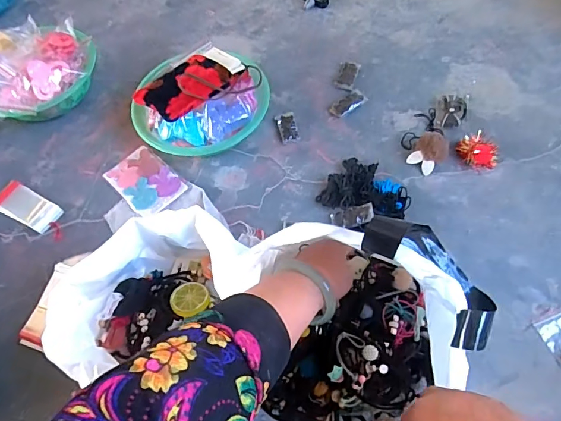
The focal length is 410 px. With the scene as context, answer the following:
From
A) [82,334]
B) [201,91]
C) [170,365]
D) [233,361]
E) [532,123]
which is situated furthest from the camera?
[532,123]

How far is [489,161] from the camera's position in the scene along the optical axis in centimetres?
69.6

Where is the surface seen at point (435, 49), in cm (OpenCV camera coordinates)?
(32.4, -33.6, 85.7)

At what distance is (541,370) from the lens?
1.787ft

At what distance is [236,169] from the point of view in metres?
0.74

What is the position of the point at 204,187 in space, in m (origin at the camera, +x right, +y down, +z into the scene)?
(-0.133, -0.041, 0.720)

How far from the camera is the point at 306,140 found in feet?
2.46

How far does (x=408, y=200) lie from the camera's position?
66.3 cm

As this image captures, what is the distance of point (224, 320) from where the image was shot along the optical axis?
0.32 m

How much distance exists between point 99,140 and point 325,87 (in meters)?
0.45

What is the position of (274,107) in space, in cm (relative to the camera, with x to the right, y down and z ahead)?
(-1.1, -19.8, 79.4)

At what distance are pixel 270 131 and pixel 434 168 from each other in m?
0.30

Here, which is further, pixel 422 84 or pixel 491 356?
pixel 422 84

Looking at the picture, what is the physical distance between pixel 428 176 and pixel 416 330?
282 mm

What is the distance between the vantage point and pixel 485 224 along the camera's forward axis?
65.4 cm

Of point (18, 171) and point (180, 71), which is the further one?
point (18, 171)

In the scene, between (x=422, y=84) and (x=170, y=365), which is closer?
(x=170, y=365)

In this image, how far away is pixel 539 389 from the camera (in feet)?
1.76

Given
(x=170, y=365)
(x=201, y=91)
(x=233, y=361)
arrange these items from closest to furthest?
(x=170, y=365), (x=233, y=361), (x=201, y=91)

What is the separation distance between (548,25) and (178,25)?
80.4cm

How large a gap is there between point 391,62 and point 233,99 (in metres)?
0.36

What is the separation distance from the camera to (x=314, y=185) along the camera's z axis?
0.70 meters

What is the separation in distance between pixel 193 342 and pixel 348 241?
162mm
